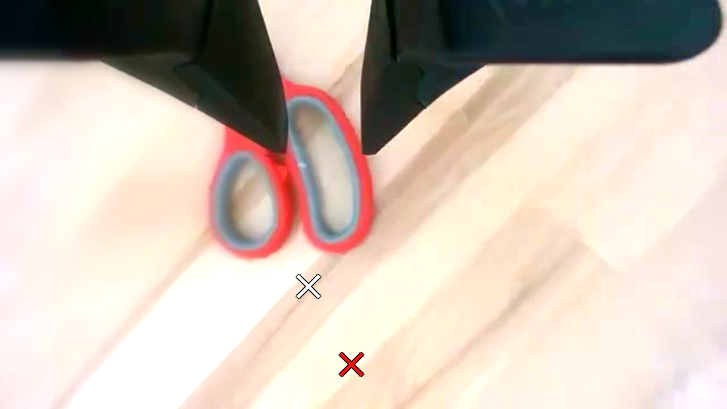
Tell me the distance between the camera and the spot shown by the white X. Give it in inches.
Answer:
Its depth is about 6.3 inches.
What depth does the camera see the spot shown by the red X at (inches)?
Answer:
Approximately 6.2 inches.
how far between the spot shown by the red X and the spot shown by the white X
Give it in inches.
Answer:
Just about 1.5 inches.
